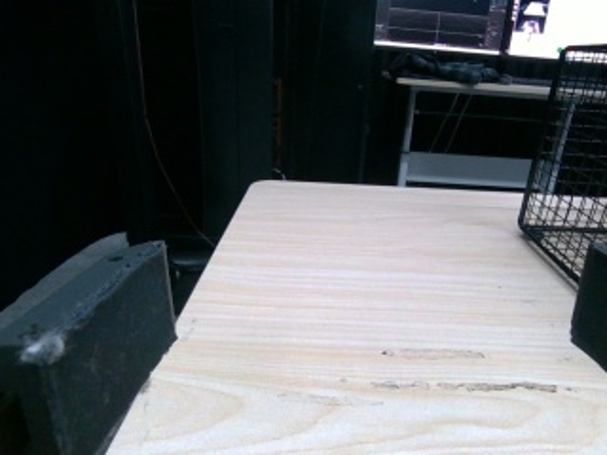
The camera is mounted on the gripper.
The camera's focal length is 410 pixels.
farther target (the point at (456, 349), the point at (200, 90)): The point at (200, 90).
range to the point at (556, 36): 1.7 meters.
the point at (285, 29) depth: 1.4 meters.
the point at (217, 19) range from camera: 1.4 meters.
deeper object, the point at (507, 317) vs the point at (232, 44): The point at (232, 44).
